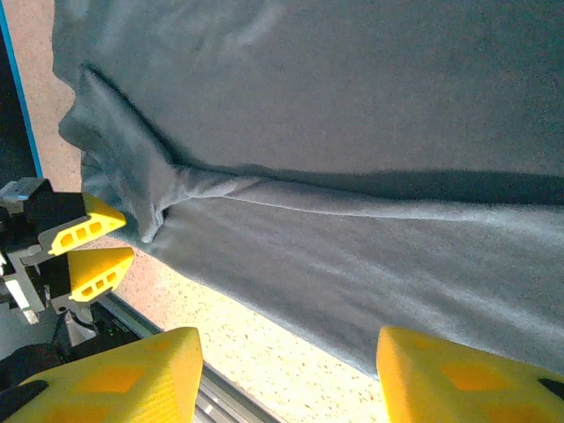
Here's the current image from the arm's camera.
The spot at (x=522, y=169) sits 137 millimeters from the camera.
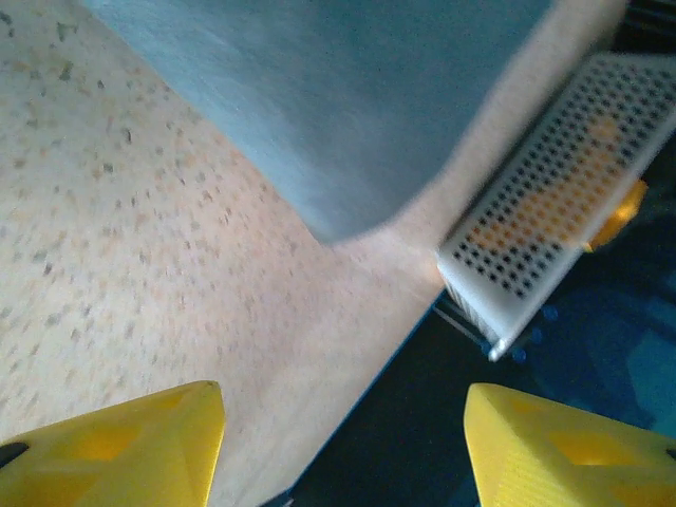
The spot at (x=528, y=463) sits 63 millimeters from the camera.
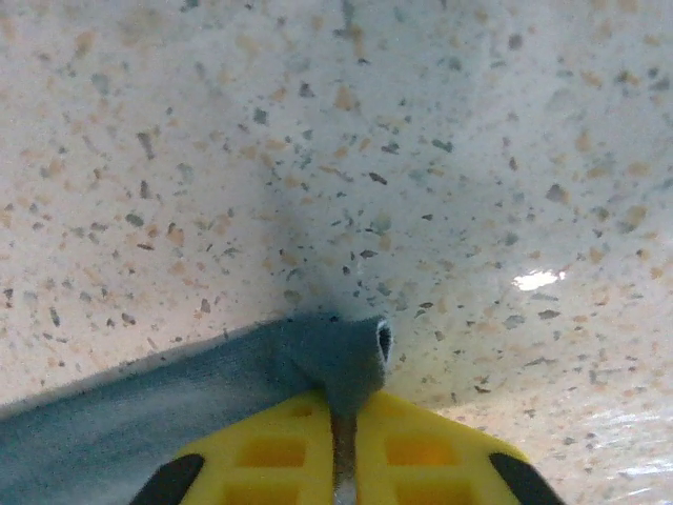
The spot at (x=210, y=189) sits 75 millimeters from the camera.
